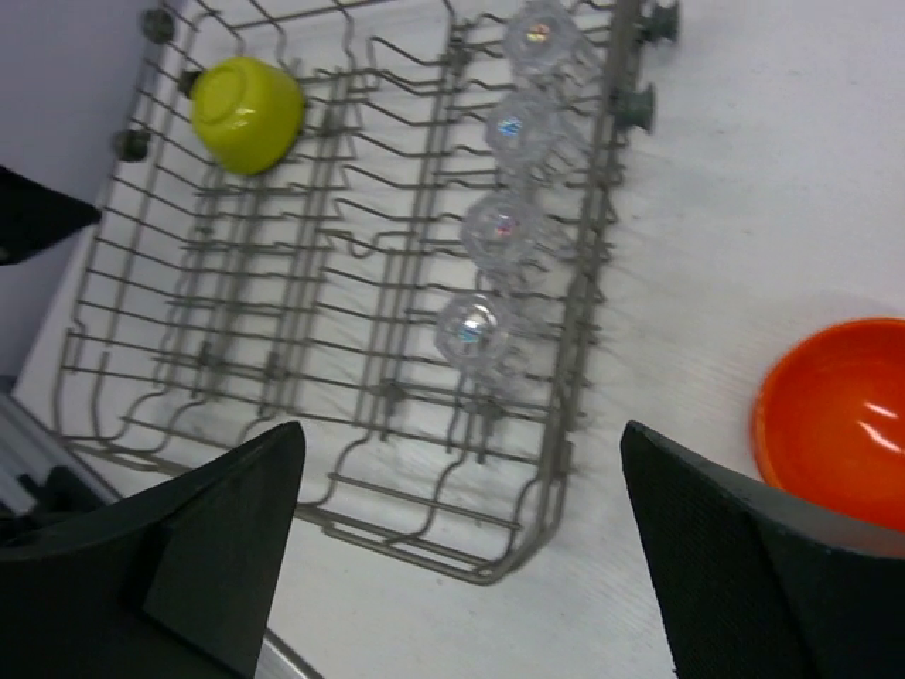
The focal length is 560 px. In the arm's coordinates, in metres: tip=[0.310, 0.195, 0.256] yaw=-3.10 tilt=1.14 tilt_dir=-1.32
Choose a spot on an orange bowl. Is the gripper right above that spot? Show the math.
Orange bowl: at (827, 423)
Going straight down, the gripper lands at: (613, 446)
Offset right in the picture ≈ 0.115 m
Offset up in the picture ≈ 0.007 m
Picture right, in the arm's axes = (cos(yaw), sin(yaw)) = (cos(-3.10), sin(-3.10)) = (-0.999, -0.042)
Picture up, in the arm's axes = (-sin(yaw), cos(yaw)) = (0.042, -0.999)
Move = offset right × picture right + offset up × picture up = 0.115 × (-0.999, -0.042) + 0.007 × (0.042, -0.999) = (-0.115, -0.012) m
Goal = tip + move = (0.310, 0.195) + (-0.115, -0.012) = (0.195, 0.183) m
Length of the move = √((-0.115)² + (-0.012)²) = 0.116 m
Lined up (within 0.02 m)? 0.116 ≥ 0.02, so no
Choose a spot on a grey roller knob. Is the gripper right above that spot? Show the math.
Grey roller knob: at (632, 106)
Going straight down, the gripper lands at: (613, 446)
Offset right in the picture ≈ 0.036 m
Offset up in the picture ≈ 0.186 m
Picture right, in the arm's axes = (cos(yaw), sin(yaw)) = (cos(-3.10), sin(-3.10)) = (-0.999, -0.042)
Picture up, in the arm's axes = (-sin(yaw), cos(yaw)) = (0.042, -0.999)
Move = offset right × picture right + offset up × picture up = 0.036 × (-0.999, -0.042) + 0.186 × (0.042, -0.999) = (-0.028, -0.187) m
Goal = tip + move = (0.310, 0.195) + (-0.028, -0.187) = (0.282, 0.008) m
Length of the move = √((-0.028)² + (-0.187)²) = 0.189 m
Lined up (within 0.02 m)? 0.189 ≥ 0.02, so no
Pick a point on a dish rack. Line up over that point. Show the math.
Dish rack: at (243, 304)
Going straight down, the gripper lands at: (613, 446)
Offset right in the picture ≈ -0.328 m
Offset up in the picture ≈ 0.135 m
Picture right, in the arm's axes = (cos(yaw), sin(yaw)) = (cos(-3.10), sin(-3.10)) = (-0.999, -0.042)
Picture up, in the arm's axes = (-sin(yaw), cos(yaw)) = (0.042, -0.999)
Move = offset right × picture right + offset up × picture up = -0.328 × (-0.999, -0.042) + 0.135 × (0.042, -0.999) = (0.333, -0.121) m
Goal = tip + move = (0.310, 0.195) + (0.333, -0.121) = (0.643, 0.074) m
Length of the move = √(0.333² + (-0.121)²) = 0.354 m
Lined up already (within 0.02 m)? 0.354 ≥ 0.02, so no
